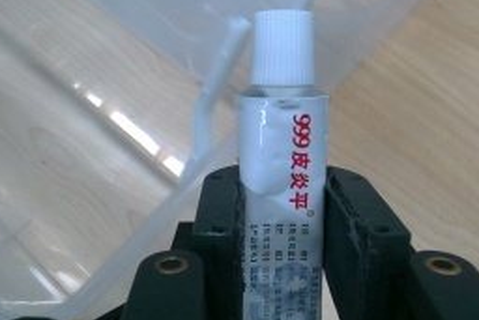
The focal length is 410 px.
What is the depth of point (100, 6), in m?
0.326
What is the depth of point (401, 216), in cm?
26.4
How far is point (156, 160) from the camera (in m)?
0.277
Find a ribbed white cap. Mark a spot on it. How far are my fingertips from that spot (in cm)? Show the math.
Where the fingertips would meet: pixel (278, 197), depth ≈ 11.2 cm
Ribbed white cap: pixel (283, 66), depth ≈ 9.1 cm
Ahead = object depth − fingertip depth = 9.1 − 11.2 = -2.1 cm
Right of the fingertips ≈ -0.1 cm
Down from the fingertips ≈ -3.1 cm
Total distance = √(ahead² + right² + down²) = √((-2.1)² + (-0.1)² + (-3.1)²) = 3.7 cm
